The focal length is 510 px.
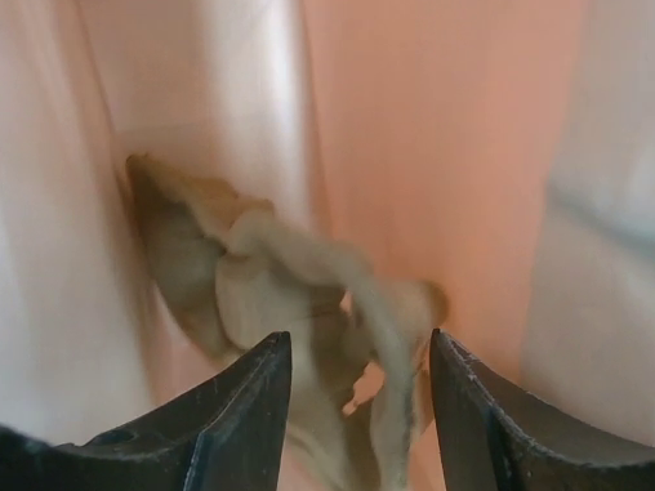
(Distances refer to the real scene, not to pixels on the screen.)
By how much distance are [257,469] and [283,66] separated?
19.3 cm

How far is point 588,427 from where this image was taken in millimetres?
71

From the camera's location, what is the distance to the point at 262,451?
10.5cm

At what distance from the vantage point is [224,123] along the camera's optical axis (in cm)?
24.3

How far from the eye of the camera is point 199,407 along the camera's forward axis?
86 millimetres

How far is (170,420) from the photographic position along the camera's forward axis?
79mm

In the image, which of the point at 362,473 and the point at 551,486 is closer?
the point at 551,486

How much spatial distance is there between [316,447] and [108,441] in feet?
0.33

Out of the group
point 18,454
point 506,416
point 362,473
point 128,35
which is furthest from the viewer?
point 128,35

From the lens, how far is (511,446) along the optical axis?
65mm

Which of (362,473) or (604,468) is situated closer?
(604,468)

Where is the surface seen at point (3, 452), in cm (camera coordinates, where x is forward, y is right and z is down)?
(3.6, -2.3, 1.5)

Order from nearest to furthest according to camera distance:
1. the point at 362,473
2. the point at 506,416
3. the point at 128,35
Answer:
the point at 506,416 → the point at 362,473 → the point at 128,35

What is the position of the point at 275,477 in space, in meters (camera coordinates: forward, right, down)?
(0.118, -0.012, 0.055)

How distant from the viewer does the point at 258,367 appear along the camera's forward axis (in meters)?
0.11

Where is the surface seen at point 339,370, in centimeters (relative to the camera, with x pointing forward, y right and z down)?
(15.8, 0.4, 3.9)

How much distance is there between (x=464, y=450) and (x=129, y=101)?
0.698 feet

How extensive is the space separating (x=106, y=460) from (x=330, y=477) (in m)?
0.13

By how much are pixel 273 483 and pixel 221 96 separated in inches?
7.13

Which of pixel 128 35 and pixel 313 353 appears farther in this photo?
pixel 128 35

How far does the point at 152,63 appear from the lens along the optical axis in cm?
23.9

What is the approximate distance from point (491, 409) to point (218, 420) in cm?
4.4

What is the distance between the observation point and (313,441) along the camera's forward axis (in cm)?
15.7
